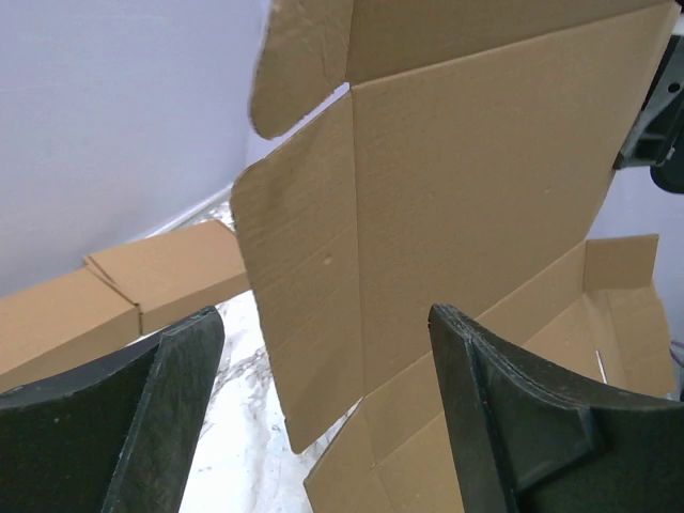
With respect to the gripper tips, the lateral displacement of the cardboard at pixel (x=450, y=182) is 6 cm right.
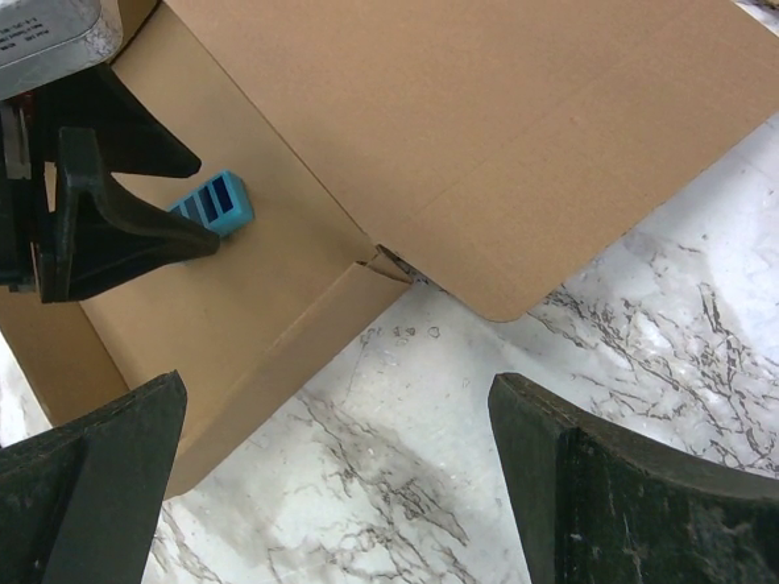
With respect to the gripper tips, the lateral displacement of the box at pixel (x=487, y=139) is 6 cm right.
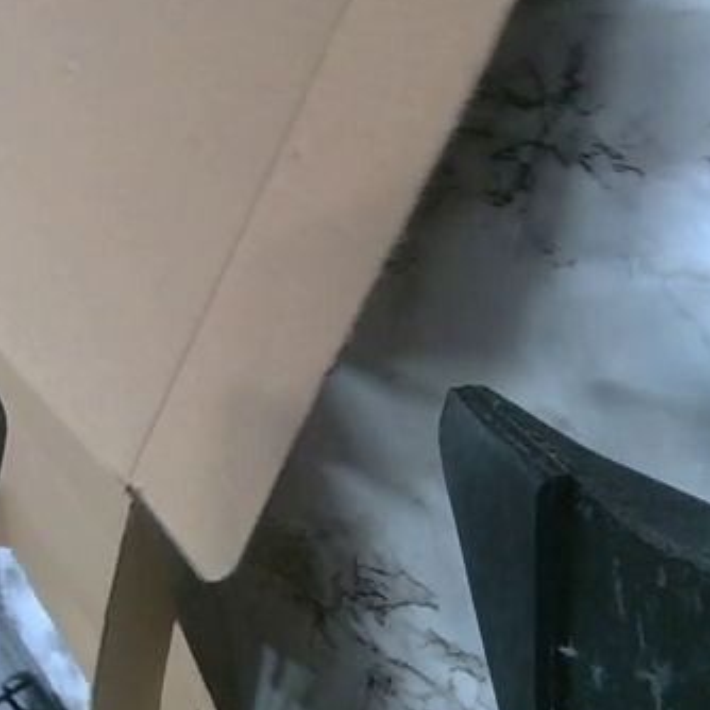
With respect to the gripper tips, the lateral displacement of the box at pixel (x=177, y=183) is 1 cm left.
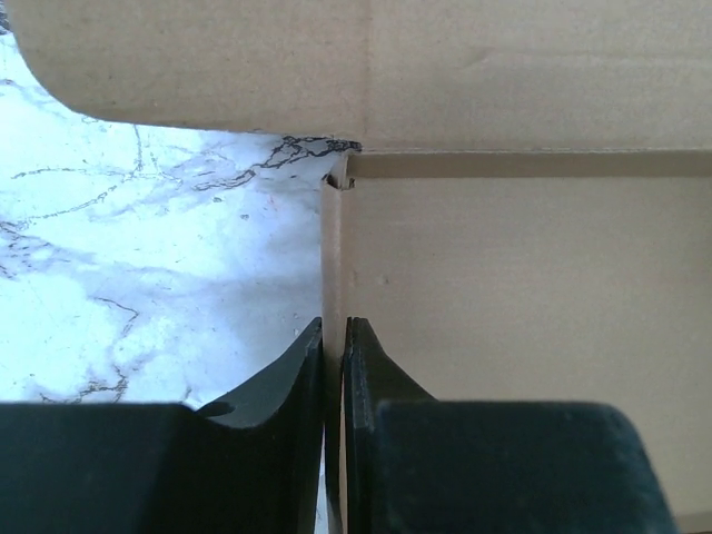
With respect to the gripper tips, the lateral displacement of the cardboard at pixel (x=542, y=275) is 8 cm right.
